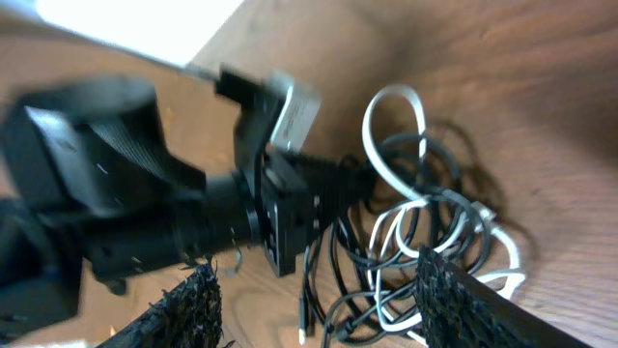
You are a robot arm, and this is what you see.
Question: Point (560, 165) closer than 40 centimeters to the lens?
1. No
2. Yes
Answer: 2. Yes

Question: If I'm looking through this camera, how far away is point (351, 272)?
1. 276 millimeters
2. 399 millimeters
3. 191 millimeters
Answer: 1. 276 millimeters

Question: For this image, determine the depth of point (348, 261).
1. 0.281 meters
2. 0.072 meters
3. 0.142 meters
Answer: 1. 0.281 meters

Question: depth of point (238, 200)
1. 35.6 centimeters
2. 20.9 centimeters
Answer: 2. 20.9 centimeters

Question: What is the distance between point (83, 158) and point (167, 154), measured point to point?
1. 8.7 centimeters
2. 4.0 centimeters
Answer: 2. 4.0 centimeters

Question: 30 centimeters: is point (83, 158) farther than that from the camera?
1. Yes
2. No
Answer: 2. No

